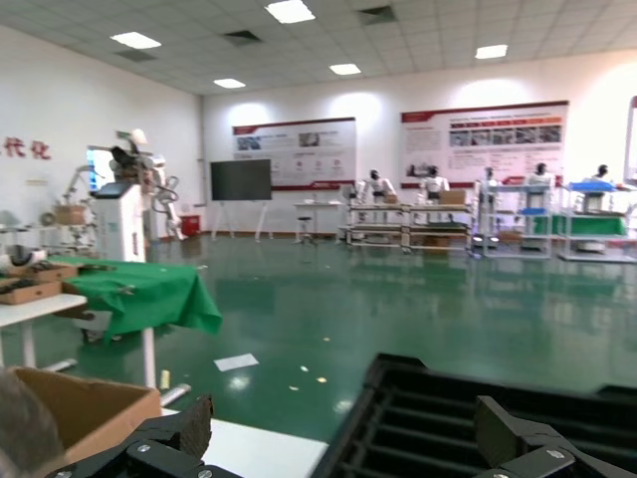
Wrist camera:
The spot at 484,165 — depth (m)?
6.35 meters
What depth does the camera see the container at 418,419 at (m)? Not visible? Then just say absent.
0.46 meters
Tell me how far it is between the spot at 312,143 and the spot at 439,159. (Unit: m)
2.36 meters
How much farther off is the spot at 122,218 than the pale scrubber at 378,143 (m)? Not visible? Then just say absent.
absent
